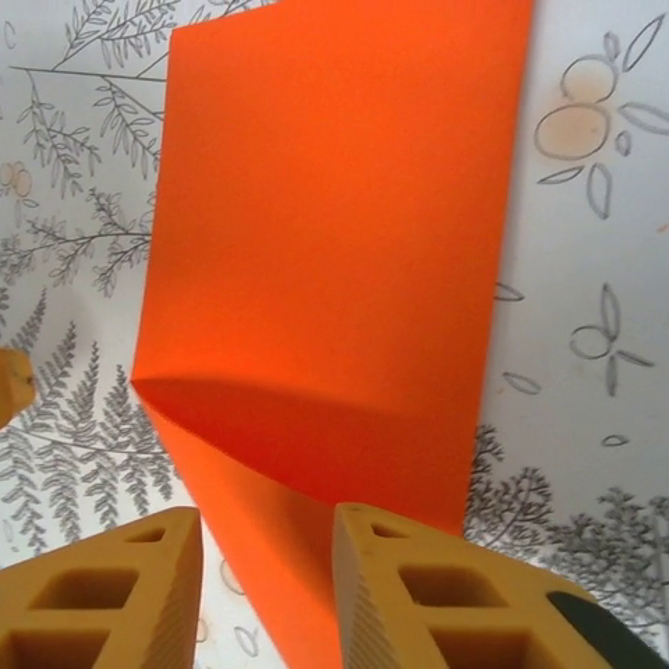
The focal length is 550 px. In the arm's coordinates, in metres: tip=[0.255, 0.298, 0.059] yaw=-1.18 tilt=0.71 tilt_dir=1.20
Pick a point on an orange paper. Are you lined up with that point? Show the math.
Orange paper: at (336, 166)
Where the gripper would land if lowered straight down: (362, 479)
Gap right in the picture ≈ -0.006 m
Gap up in the picture ≈ 0.075 m
Picture right, in the arm's axes = (cos(yaw), sin(yaw)) = (cos(-1.18), sin(-1.18)) = (0.381, -0.925)
Picture up, in the arm's axes = (-sin(yaw), cos(yaw)) = (0.925, 0.381)
Move = gap right × picture right + gap up × picture up = -0.006 × (0.381, -0.925) + 0.075 × (0.925, 0.381) = (0.067, 0.034) m
Goal = tip + move = (0.255, 0.298) + (0.067, 0.034) = (0.322, 0.332) m
Length of the move = √(0.067² + 0.034²) = 0.075 m
Lined up (within 0.02 m)? 0.075 ≥ 0.02, so no
